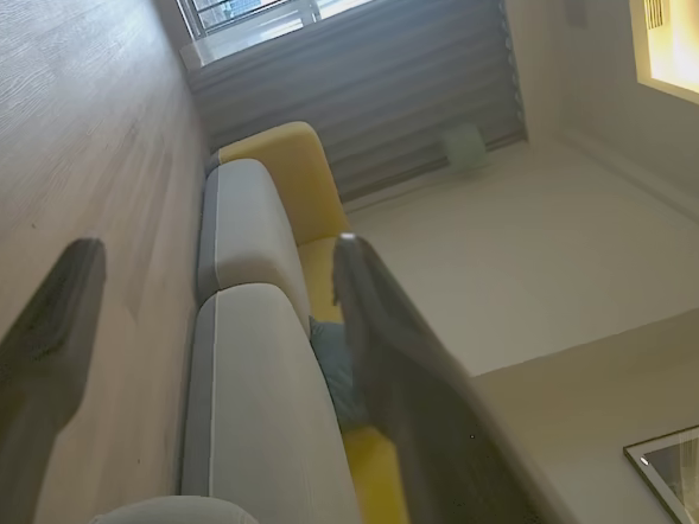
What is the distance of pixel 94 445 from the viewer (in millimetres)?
1083

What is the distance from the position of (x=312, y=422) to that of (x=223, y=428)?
221mm

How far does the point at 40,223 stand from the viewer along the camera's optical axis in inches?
43.02

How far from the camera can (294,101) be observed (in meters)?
3.58

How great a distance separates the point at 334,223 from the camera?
312.7cm

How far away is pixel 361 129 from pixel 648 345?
1.96m

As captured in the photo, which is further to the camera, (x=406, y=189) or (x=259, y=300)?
(x=406, y=189)

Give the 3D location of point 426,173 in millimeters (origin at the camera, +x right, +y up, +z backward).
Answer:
(501, 598, -4025)

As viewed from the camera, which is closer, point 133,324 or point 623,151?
point 133,324

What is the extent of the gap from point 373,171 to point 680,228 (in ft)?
5.60

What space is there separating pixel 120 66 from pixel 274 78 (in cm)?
158.3

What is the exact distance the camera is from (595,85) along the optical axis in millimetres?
3525

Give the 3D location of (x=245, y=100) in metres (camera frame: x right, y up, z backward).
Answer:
(-0.643, 1.007, -3.508)

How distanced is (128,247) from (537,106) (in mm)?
3061

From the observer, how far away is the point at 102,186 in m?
1.47

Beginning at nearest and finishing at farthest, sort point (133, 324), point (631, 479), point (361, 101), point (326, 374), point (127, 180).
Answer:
1. point (133, 324)
2. point (127, 180)
3. point (326, 374)
4. point (631, 479)
5. point (361, 101)

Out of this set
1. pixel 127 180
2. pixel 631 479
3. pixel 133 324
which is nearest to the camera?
pixel 133 324

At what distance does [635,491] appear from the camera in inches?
95.12

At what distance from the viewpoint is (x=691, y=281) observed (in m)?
2.76

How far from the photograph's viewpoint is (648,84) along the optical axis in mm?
3038

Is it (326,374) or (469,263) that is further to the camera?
(469,263)

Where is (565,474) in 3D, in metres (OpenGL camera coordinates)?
(0.796, -0.795, -2.505)

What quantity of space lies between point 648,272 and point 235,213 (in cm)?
184.5
